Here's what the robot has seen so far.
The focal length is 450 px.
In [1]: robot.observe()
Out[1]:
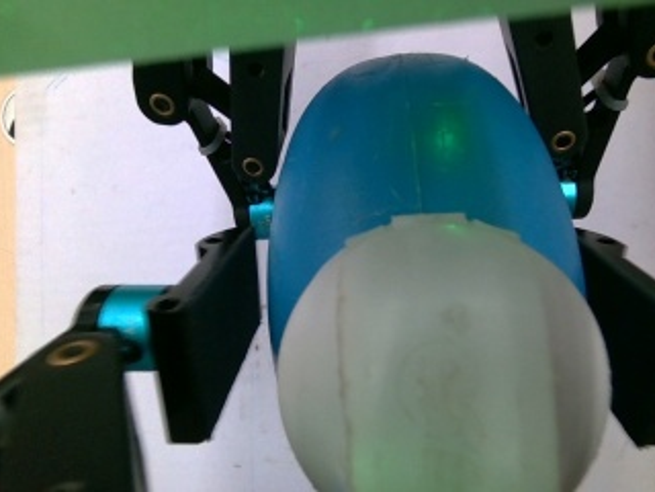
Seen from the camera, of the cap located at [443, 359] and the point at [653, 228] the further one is the point at [653, 228].
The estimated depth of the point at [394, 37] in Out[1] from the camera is 333 mm.
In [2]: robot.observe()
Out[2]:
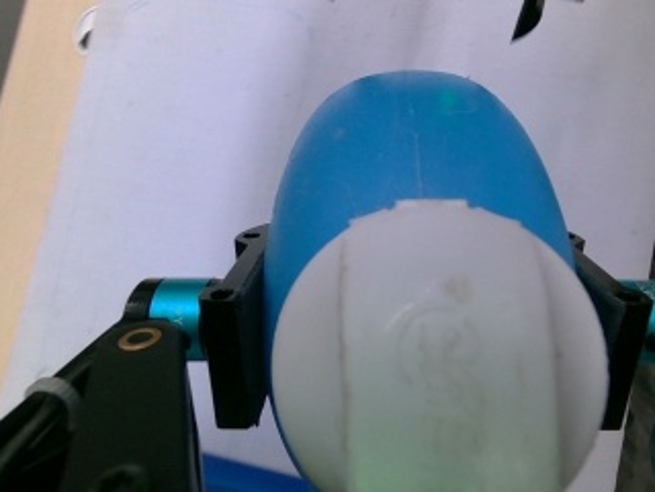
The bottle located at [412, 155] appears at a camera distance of 77 mm.
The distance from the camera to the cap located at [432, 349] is 54 mm.
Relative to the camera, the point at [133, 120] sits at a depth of 403 mm.
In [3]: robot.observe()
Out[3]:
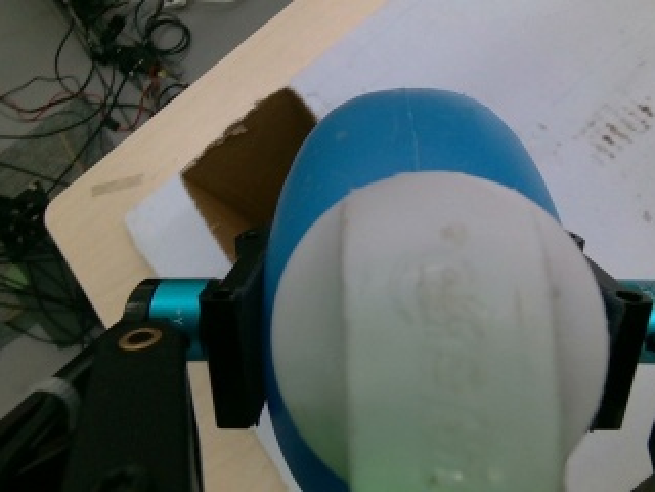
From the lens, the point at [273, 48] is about 512 mm away.
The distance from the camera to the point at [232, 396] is 84 mm.
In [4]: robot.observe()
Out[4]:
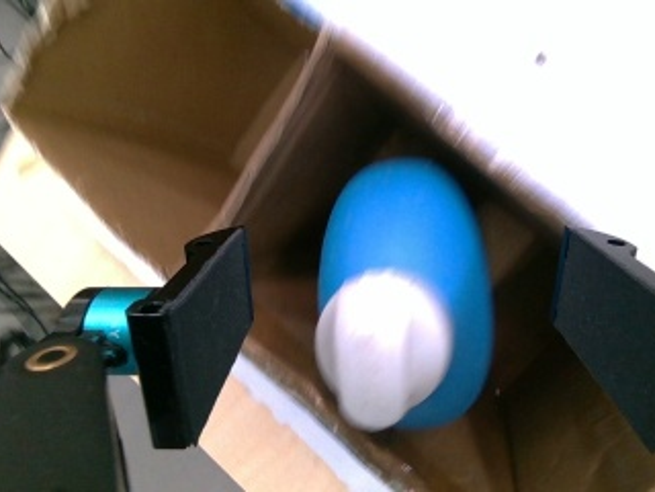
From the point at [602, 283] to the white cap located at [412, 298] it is 39 mm.
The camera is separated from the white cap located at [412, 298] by 100 mm.
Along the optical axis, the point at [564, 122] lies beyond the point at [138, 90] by 36 mm.
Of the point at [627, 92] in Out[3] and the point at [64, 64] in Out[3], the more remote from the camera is the point at [64, 64] in Out[3].
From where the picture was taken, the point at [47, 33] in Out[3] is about 1514 mm away.
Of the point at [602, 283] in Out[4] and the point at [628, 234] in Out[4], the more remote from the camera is the point at [628, 234] in Out[4].
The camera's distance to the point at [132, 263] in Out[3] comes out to 511 mm.
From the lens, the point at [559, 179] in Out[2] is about 345 mm away.
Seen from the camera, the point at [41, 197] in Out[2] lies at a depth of 418 mm.
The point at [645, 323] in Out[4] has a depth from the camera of 70 mm.
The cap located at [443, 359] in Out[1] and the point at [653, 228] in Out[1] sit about 329 mm from each other.
